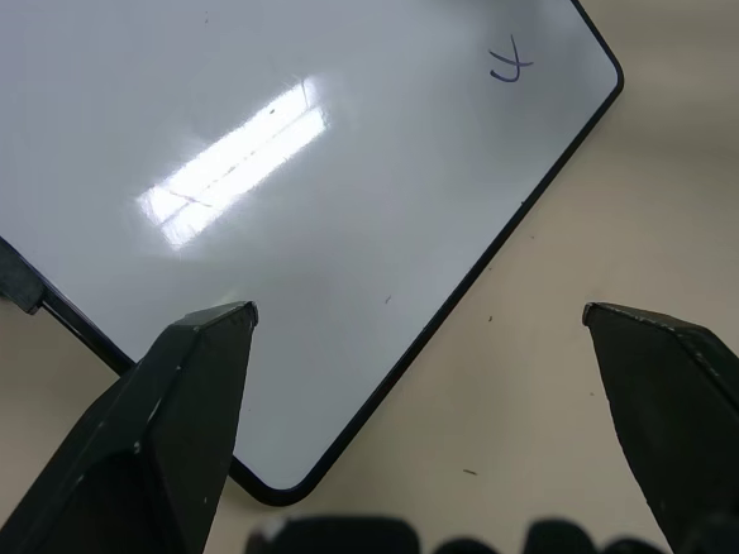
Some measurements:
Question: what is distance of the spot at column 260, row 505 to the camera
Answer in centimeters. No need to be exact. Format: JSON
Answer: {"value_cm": 16}

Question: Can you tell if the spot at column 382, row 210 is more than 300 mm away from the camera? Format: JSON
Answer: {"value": false}

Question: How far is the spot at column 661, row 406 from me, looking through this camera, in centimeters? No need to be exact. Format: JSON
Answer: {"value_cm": 8}

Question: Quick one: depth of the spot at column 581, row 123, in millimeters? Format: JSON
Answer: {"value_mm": 248}

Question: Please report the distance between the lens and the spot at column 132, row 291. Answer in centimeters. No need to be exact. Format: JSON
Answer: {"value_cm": 14}

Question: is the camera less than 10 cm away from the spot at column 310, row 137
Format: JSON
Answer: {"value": false}

